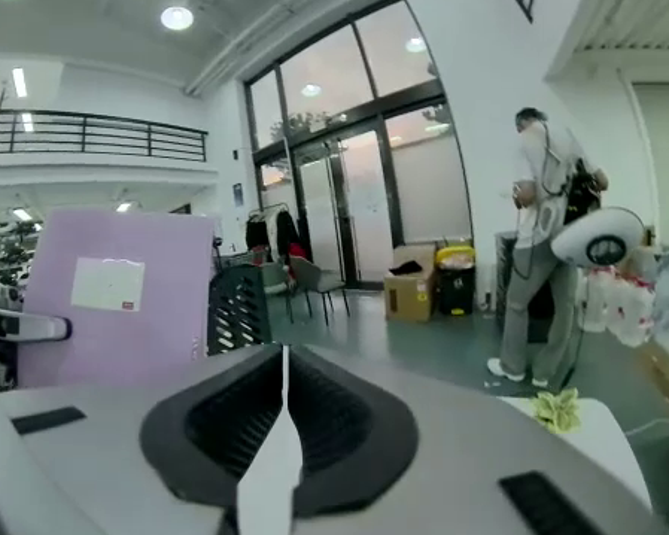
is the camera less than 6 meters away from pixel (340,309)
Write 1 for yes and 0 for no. 1
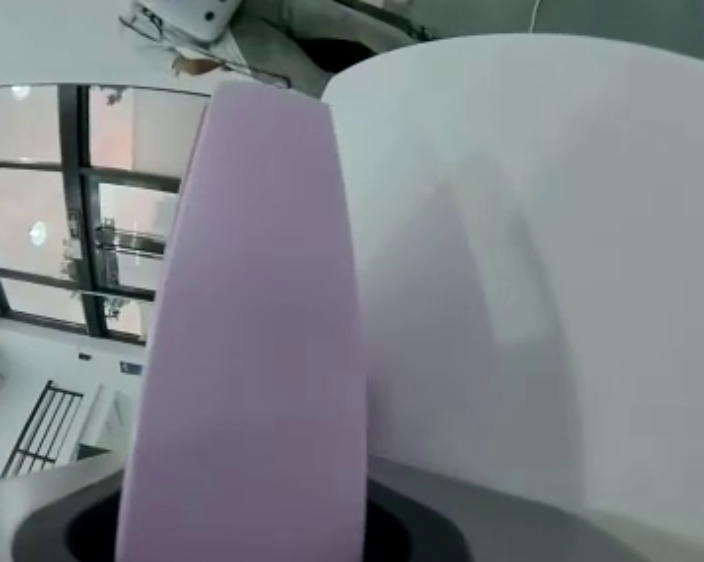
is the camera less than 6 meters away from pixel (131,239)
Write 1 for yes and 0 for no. 1
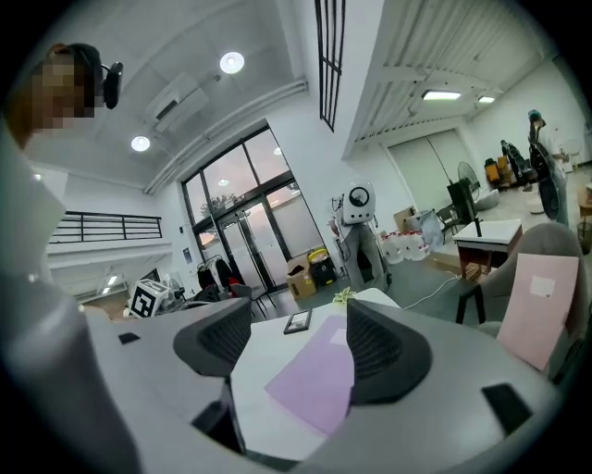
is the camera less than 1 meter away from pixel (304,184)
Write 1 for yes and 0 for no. 0
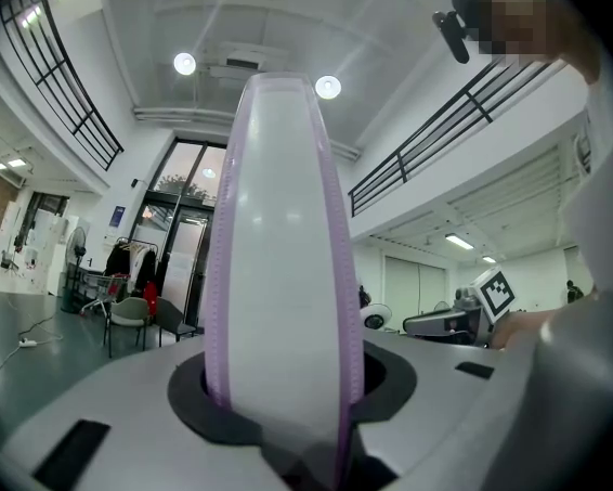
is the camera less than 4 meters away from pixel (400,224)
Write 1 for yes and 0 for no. 1
